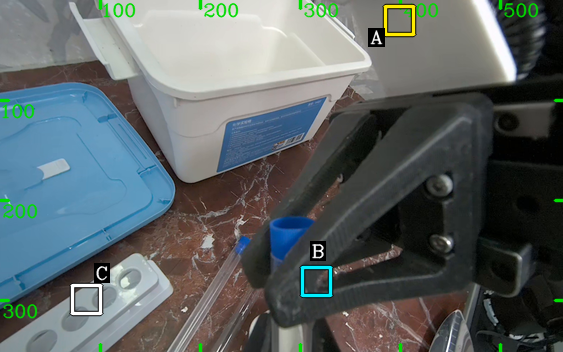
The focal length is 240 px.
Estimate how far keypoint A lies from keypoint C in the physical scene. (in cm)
28.7 centimeters

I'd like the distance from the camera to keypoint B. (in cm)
7.1 centimeters

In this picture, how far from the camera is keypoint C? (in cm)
21.0 centimeters

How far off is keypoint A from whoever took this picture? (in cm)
9.2 centimeters

